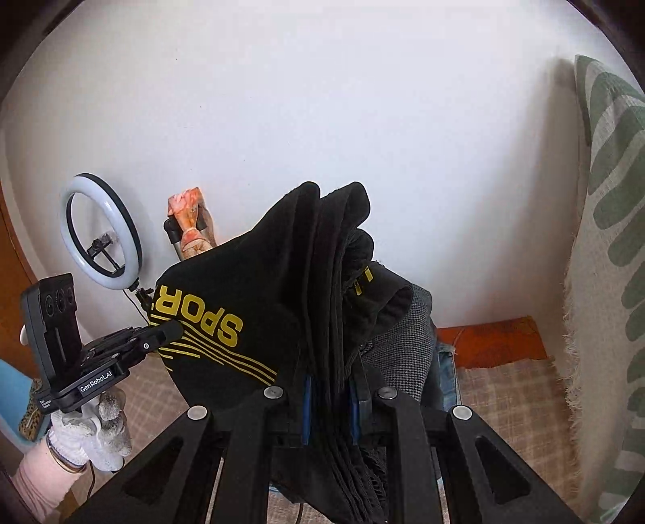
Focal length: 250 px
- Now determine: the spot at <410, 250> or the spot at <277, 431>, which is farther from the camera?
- Of the spot at <410, 250> and the spot at <277, 431>, the camera is farther from the spot at <410, 250>.
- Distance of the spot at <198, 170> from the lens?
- The spot at <198, 170> appears at a camera distance of 28.0 cm.
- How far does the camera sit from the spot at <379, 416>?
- The spot at <379, 416> has a depth from the camera of 6.5 cm.
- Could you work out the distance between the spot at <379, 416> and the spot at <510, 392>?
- The distance separating the spot at <379, 416> and the spot at <510, 392> is roughly 31.0 cm.
